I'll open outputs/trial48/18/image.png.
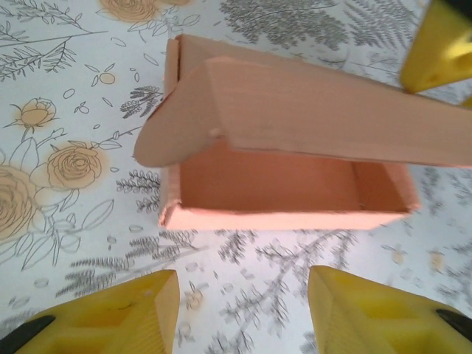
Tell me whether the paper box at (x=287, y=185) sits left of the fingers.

Nope.

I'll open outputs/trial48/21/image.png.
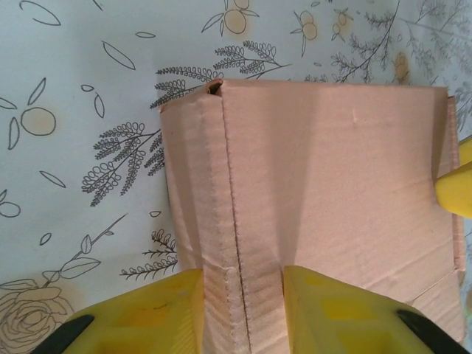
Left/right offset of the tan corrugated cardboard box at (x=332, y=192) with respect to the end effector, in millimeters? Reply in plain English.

Looks like 33 mm to the right.

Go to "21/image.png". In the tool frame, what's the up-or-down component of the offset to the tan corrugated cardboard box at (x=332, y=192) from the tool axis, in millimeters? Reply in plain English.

You need 21 mm up.

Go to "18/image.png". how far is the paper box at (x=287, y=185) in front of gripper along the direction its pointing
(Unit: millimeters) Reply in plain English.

Roughly 106 mm.

